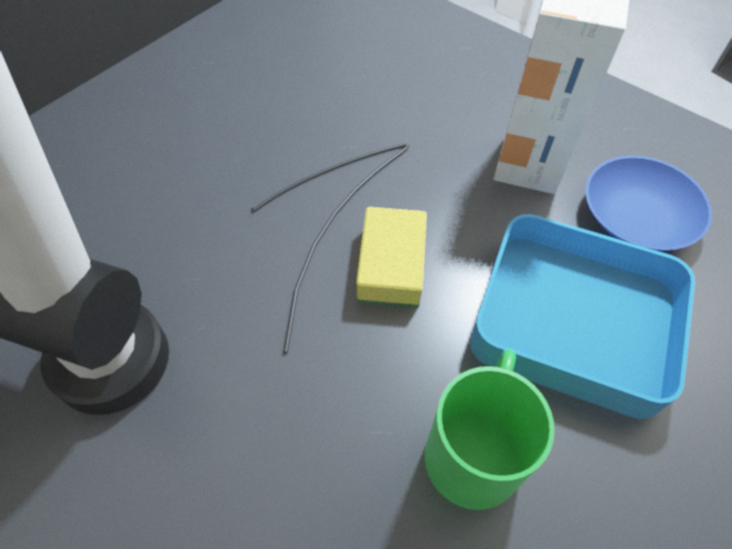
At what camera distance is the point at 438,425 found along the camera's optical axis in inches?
16.09

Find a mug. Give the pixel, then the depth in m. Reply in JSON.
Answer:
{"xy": [488, 435], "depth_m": 0.501}

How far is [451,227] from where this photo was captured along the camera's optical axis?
0.631 metres

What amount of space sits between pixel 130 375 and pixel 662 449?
1.537 ft

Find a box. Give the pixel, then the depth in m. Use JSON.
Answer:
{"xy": [559, 89], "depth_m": 0.545}

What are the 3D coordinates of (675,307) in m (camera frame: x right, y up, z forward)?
(0.305, -0.033, 0.563)

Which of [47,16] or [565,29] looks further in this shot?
[47,16]

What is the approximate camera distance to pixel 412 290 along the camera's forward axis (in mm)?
547

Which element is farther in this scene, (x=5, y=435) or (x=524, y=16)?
(x=524, y=16)

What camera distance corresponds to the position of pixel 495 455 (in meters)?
0.492

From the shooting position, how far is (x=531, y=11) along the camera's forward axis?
5.386 feet

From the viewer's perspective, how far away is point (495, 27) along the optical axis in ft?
2.721

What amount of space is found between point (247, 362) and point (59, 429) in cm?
17.2

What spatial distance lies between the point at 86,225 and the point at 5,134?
33.1 cm

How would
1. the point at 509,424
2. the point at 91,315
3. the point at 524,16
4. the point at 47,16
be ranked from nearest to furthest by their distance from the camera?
the point at 91,315 < the point at 509,424 < the point at 47,16 < the point at 524,16

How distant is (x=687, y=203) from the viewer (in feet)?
2.070

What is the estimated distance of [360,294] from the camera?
1.846ft

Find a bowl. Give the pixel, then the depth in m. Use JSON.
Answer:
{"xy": [648, 203], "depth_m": 0.645}

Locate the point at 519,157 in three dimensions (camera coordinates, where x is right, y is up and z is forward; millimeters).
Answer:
(169, 128, 629)

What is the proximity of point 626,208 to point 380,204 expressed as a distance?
10.88 inches
